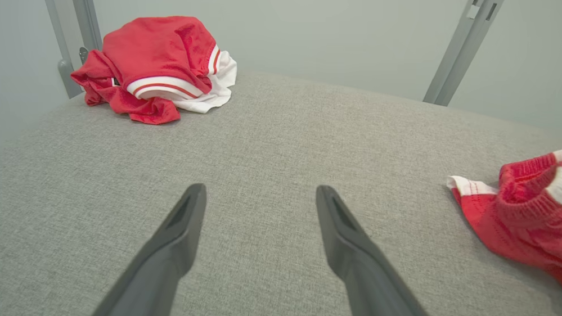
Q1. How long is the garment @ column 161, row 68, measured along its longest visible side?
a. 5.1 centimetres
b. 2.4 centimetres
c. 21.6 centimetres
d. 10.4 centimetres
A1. c.

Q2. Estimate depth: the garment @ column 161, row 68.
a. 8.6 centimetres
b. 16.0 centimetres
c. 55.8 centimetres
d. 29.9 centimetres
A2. d.

